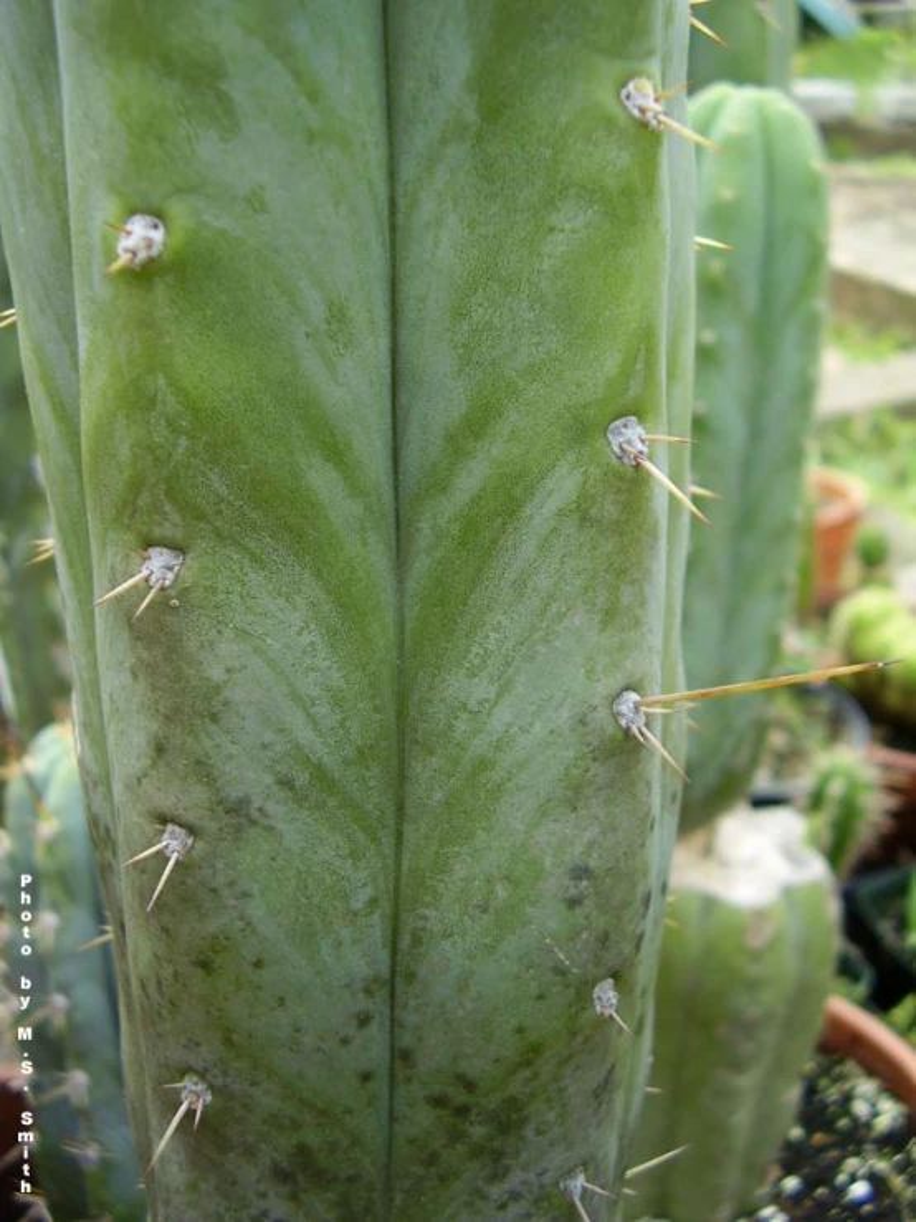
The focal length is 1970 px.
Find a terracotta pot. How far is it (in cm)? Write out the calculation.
Position in the image: (834, 528)
Edges: (825, 609), (839, 472)
Span in pixels = sqrt((839 - 825)^2 + (609 - 472)^2) = 138 px
Physical span ≈ 11.0 cm
Depth = focal length * physical span / span in pixels = 1970 * 11.0 / 138 = 157.0 cm
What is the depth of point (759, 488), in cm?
88.2
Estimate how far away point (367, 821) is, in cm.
59.4
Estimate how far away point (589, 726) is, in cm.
59.5
